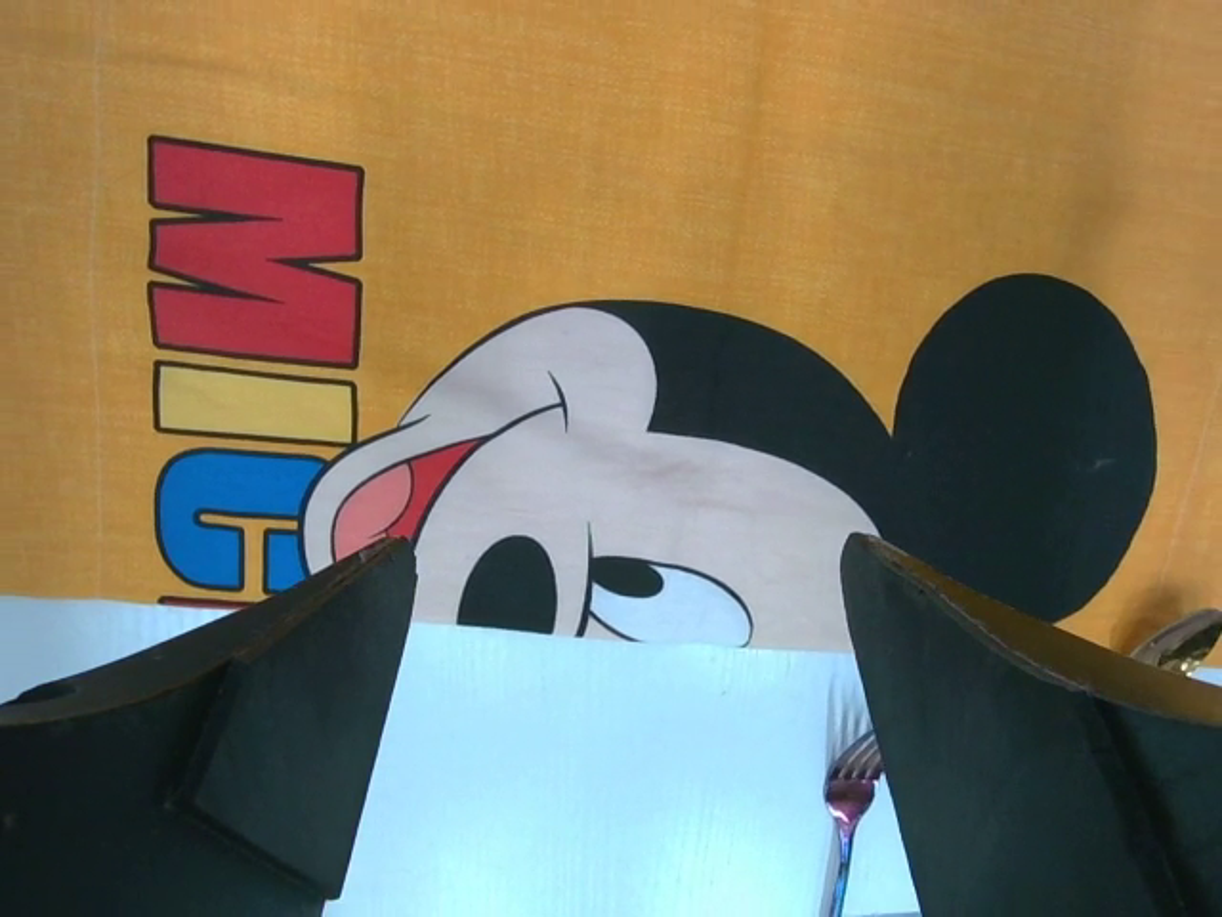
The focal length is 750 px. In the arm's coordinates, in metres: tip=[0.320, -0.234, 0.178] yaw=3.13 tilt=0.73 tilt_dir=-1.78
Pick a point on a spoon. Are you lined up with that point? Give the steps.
Spoon: pixel (1186, 640)
Spot straight below the gripper: (562, 446)
Offset right in the picture ~ 0.285 m
Offset up in the picture ~ -0.097 m
Picture right, in the arm's axes = (cos(yaw), sin(yaw)) = (cos(3.13), sin(3.13)) = (-1.000, 0.012)
Picture up, in the arm's axes = (-sin(yaw), cos(yaw)) = (-0.012, -1.000)
Move = offset right * picture right + offset up * picture up = 0.285 * (-1.000, 0.012) + (-0.097) * (-0.012, -1.000) = (-0.284, 0.100) m
New position = tip + move = (0.320, -0.234) + (-0.284, 0.100) = (0.036, -0.134) m
Length of the move = sqrt((-0.284)**2 + 0.100**2) = 0.301 m
Lined up (within 0.02 m)? 0.301 >= 0.02, so no
